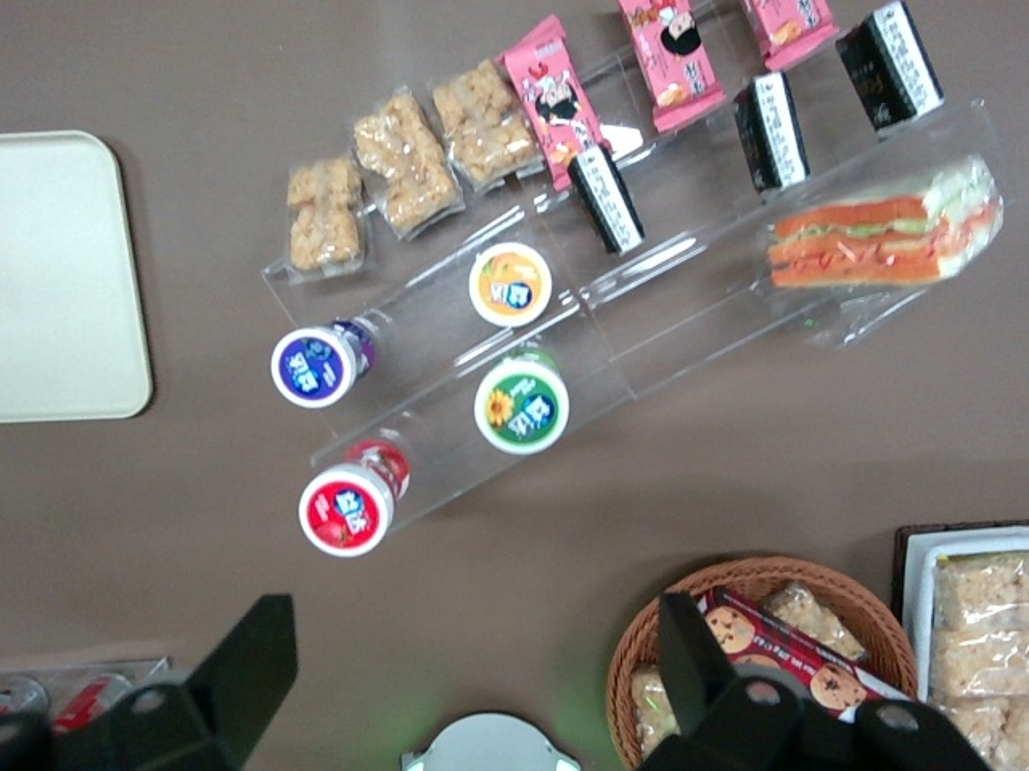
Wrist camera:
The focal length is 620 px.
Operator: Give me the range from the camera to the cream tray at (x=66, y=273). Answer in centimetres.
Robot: Roughly 58.7 cm
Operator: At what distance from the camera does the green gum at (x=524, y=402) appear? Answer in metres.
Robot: Roughly 0.362 m
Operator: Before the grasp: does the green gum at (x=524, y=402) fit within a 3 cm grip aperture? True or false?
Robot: False
